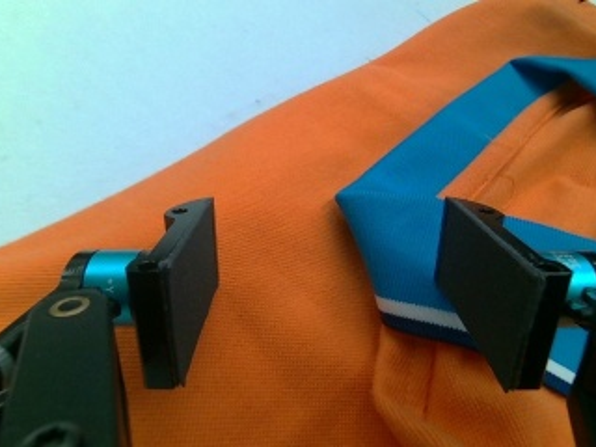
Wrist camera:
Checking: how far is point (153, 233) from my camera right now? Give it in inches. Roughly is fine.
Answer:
Around 5 inches
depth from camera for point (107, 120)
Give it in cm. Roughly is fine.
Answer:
Around 17 centimetres
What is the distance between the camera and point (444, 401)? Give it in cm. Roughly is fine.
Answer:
Around 10 centimetres
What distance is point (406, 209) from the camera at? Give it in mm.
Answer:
Around 126 millimetres
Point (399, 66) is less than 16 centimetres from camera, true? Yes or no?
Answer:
No
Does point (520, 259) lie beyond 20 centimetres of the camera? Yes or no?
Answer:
No
